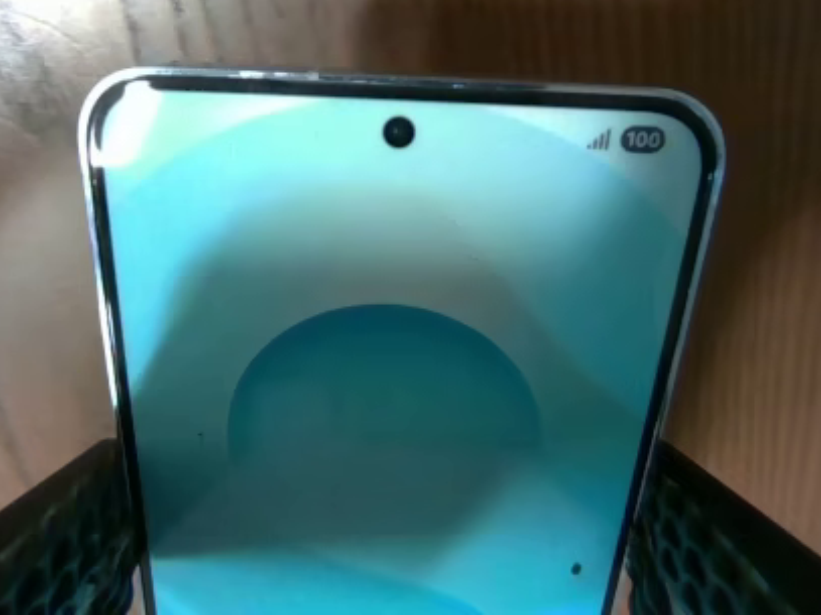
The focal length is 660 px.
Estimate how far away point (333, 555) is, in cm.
9.7
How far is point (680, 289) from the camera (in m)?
0.08
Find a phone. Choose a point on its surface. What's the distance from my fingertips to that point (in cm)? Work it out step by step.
Where the fingertips would meet: pixel (365, 486), depth ≈ 9.5 cm
Phone: pixel (400, 249), depth ≈ 7.9 cm
Forward = object depth - fingertip depth = 7.9 - 9.5 = -1.6 cm
Right of the fingertips ≈ 0.4 cm
Down from the fingertips ≈ -3.4 cm
Total distance = √(forward² + right² + down²) = √((-1.6)² + 0.4² + (-3.4)²) = 3.8 cm
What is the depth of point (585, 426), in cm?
8.8
